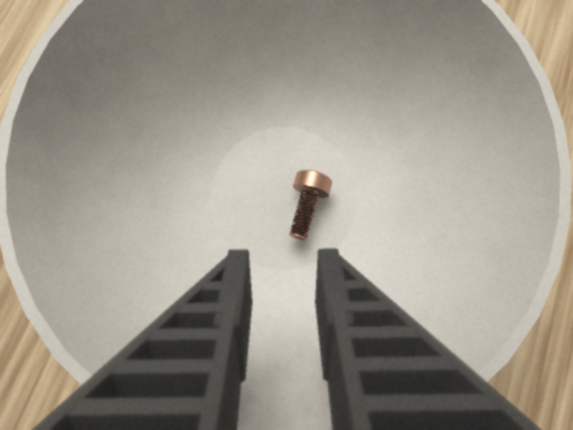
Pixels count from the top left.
### distance from camera to the bolt seen at (310, 193)?
[A] 0.065 m
[B] 0.096 m
[C] 0.141 m
[D] 0.207 m
C

### Estimate how far the bolt seen at (310, 193) lies from the spot at pixel (411, 81) in the physical scene.
[A] 0.109 m
[B] 0.058 m
B

### Estimate how far the bowl seen at (221, 146) lies from the spot at pixel (103, 21) in the physical scene.
[A] 0.060 m
[B] 0.107 m
A

### Give me the direct distance from the spot at pixel (524, 15) to the spot at pixel (571, 114).
[A] 0.035 m
[B] 0.055 m
B

### How far back from the lens is the bowl seen at (221, 146)?
[A] 0.155 m
[B] 0.332 m
[C] 1.524 m
[D] 0.711 m
A

### please estimate depth for the spot at pixel (323, 199)
[A] 0.549 m
[B] 0.152 m
[C] 0.289 m
[D] 0.080 m
B

### Please tell me whether the spot at pixel (350, 131) or the spot at pixel (103, 21) is farther from the camera.
[A] the spot at pixel (103, 21)
[B] the spot at pixel (350, 131)
B

